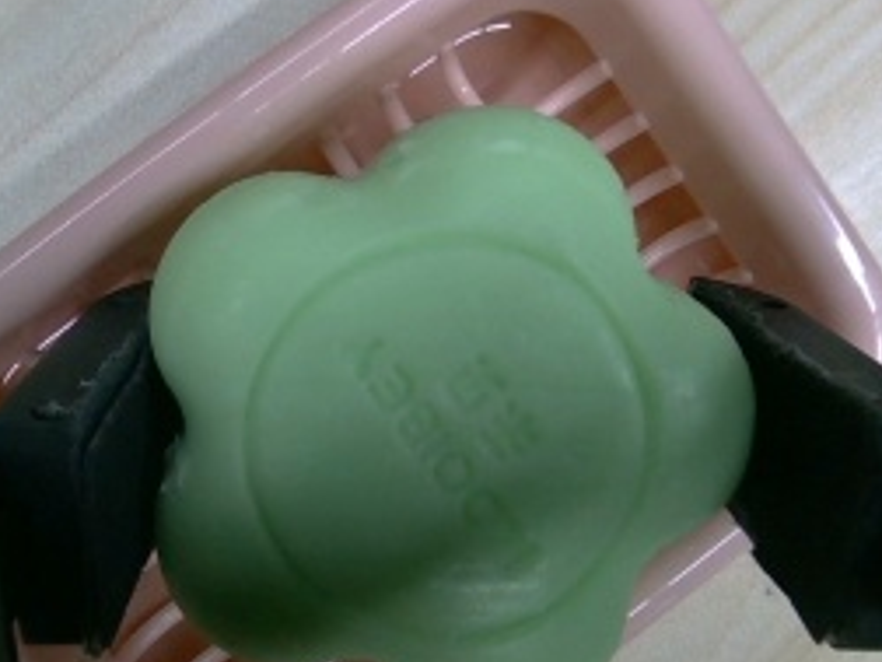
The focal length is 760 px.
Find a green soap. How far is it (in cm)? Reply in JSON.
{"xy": [467, 401], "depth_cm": 6.9}
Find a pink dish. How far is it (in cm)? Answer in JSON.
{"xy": [544, 15], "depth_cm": 11.0}
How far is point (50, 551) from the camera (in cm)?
6.7
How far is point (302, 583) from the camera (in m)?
0.071
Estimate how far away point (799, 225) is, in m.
0.099
